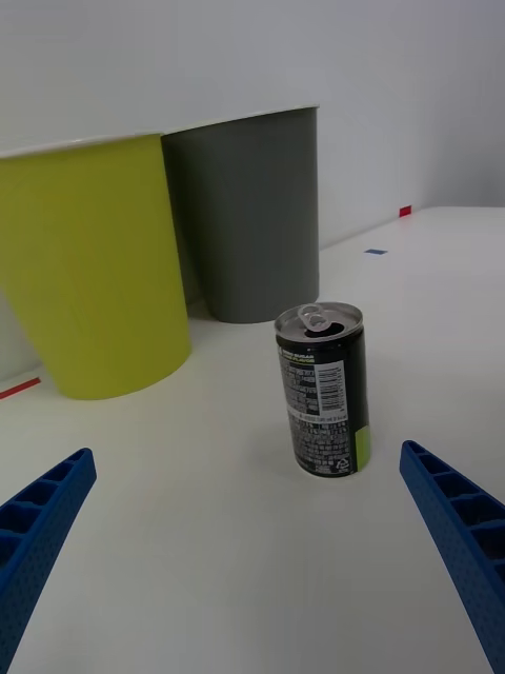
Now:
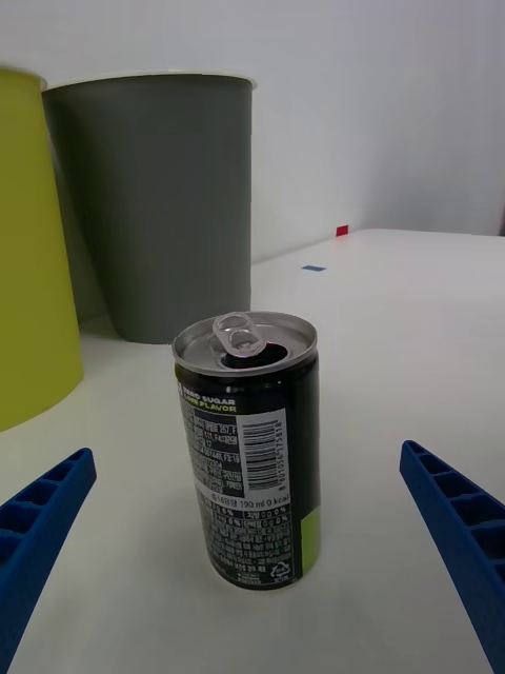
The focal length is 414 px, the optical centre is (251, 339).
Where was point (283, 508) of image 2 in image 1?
[343, 422]
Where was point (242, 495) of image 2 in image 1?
[318, 414]
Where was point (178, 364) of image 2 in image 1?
[278, 335]
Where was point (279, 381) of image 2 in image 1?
[339, 344]
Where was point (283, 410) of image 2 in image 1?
[342, 361]
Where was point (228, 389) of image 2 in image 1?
[309, 349]
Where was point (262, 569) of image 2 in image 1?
[331, 462]
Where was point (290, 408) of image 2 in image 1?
[346, 360]
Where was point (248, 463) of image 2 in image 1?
[322, 394]
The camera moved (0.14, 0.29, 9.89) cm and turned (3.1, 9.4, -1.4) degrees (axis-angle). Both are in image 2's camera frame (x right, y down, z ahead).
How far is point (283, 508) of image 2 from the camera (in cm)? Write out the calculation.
Match in image 1: (343, 422)
Lens distortion: small
With the camera's turn undone = (343, 422) rotated by (-3.1, -9.4, 1.4) degrees = (272, 445)
Parallax in y = 445 - 508 = -63 px
Pixels from centre = 445 - 339 = 106 px
Depth = (focal length * move down - pixels from centre * move ahead) / parallax = (414 * 0.29 - 106 * 9.89) / (-63) = (120.06 - 1048.34) / (-63) = -928.28 / (-63) = 14.7 cm
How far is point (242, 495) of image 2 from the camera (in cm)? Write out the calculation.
Match in image 1: (318, 414)
Lens distortion: small
With the camera's turn undone = (318, 414) rotated by (-3.1, -9.4, 1.4) degrees = (248, 437)
Parallax in y = 437 - 495 = -58 px
Pixels from centre = 437 - 339 = 98 px
Depth = (focal length * move down - pixels from centre * move ahead) / parallax = (414 * 0.29 - 98 * 9.89) / (-58) = (120.06 - 969.22) / (-58) = -849.16 / (-58) = 14.6 cm
